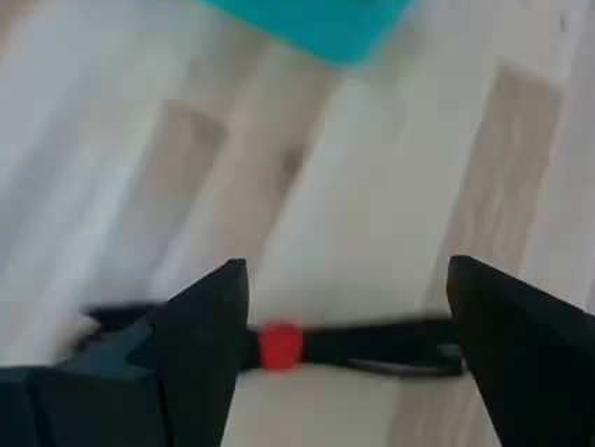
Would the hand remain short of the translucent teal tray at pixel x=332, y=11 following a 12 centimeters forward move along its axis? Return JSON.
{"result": true}
